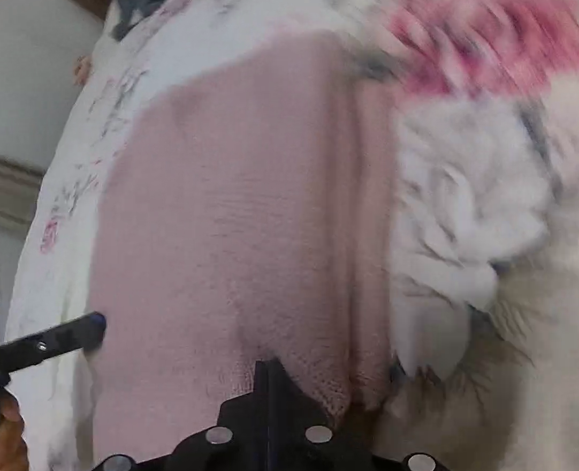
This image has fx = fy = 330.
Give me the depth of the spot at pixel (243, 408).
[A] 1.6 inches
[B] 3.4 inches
B
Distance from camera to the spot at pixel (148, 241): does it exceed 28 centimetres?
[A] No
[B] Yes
A
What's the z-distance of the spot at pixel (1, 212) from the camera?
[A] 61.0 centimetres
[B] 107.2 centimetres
B
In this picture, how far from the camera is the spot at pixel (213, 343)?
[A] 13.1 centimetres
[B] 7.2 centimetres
A
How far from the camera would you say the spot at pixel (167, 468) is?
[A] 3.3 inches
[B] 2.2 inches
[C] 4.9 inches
B
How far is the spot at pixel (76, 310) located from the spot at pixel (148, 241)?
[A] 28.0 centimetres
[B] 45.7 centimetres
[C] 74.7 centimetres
A
